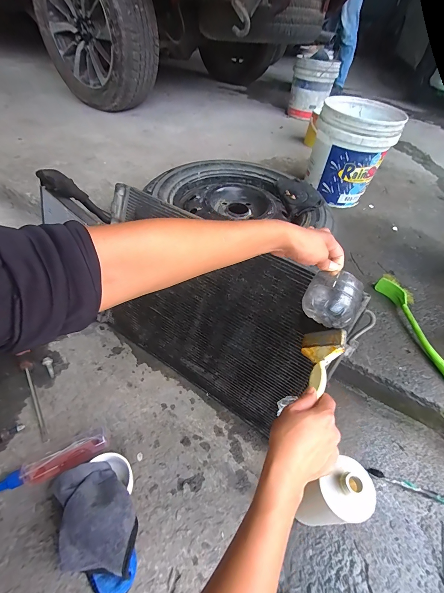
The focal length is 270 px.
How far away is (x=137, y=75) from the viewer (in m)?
1.616

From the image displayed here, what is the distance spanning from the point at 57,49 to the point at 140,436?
237.7cm

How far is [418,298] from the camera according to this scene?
830 millimetres

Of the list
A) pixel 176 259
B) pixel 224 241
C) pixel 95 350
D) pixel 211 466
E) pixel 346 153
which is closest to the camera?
pixel 176 259

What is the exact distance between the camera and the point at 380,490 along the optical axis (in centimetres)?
56.2

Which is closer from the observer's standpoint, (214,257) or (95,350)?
(214,257)

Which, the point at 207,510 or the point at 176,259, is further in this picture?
the point at 207,510

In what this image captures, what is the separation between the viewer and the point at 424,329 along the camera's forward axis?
753 mm

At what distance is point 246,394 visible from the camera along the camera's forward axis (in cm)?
61.2

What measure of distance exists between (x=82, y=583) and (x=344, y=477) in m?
0.446

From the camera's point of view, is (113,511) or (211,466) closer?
(113,511)

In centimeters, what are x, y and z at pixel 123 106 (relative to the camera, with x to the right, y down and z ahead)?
(-64.8, -125.0, 179.6)

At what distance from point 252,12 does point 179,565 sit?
2120 mm

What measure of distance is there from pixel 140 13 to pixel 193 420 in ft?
6.640

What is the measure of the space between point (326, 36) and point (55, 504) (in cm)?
304.5

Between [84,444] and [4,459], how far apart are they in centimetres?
15.1

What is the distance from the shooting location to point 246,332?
566mm

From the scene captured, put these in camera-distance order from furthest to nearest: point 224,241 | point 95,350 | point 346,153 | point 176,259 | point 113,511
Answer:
point 346,153 → point 95,350 → point 113,511 → point 224,241 → point 176,259

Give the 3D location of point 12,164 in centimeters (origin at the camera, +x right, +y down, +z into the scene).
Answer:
(-92.1, -57.9, 120.2)

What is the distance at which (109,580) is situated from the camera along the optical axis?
0.433 metres

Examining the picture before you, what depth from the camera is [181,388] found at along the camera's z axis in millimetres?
669

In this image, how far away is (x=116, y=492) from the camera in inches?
18.20

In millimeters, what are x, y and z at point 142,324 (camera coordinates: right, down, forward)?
(-207, 73, 708)
